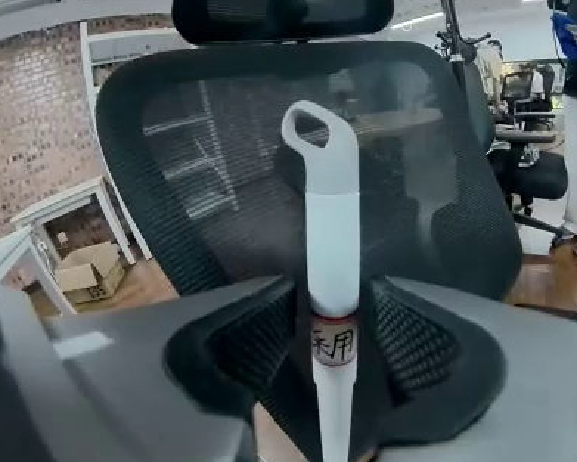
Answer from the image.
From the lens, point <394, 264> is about 22.2cm away.
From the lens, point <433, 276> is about 23.3cm away.
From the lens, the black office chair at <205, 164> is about 18.5cm away.
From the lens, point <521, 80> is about 132.4cm away.
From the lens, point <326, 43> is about 21.9cm away.
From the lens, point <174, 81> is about 17.9cm away.
